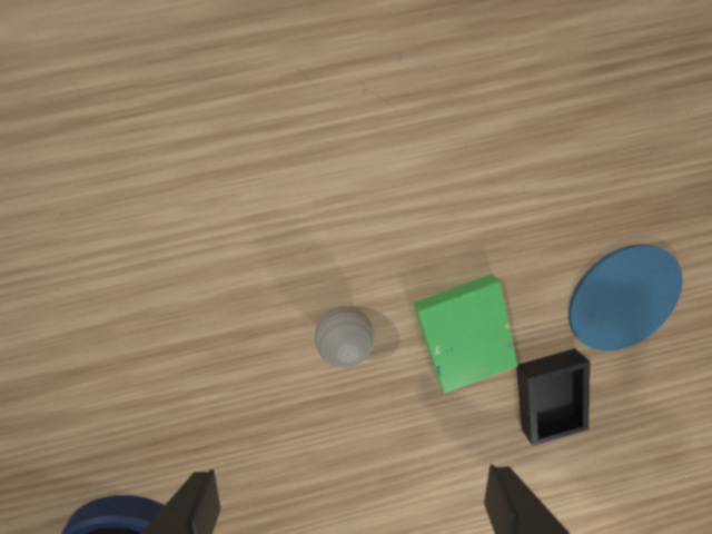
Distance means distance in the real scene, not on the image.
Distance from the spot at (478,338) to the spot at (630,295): 0.12 m
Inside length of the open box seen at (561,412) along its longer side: 0.06 m
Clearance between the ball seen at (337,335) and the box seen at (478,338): 0.03 m
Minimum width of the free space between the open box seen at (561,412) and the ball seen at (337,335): 0.13 m
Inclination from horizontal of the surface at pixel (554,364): 89 deg
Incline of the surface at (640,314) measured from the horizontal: 0 deg
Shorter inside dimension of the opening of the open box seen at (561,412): 0.04 m
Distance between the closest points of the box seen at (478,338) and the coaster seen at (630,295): 0.05 m
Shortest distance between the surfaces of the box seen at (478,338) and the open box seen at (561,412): 0.01 m
